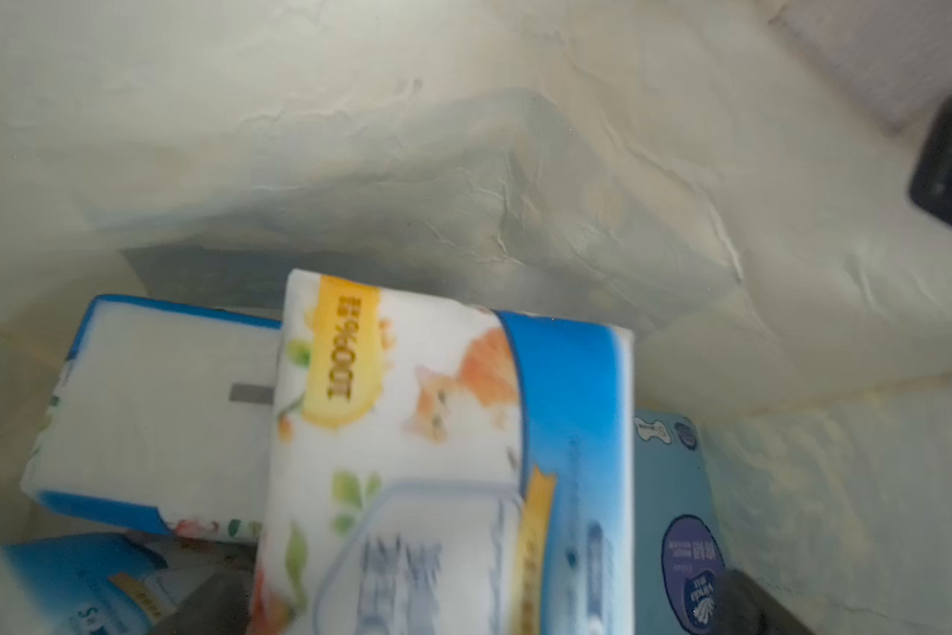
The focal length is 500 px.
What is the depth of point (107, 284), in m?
0.183
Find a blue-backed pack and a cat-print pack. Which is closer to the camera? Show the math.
Blue-backed pack: pixel (679, 551), depth ≈ 22.2 cm
Cat-print pack: pixel (443, 588), depth ≈ 10.2 cm
Depths: 10.2 < 22.2
Answer: cat-print pack
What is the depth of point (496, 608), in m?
0.105
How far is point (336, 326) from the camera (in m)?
0.113
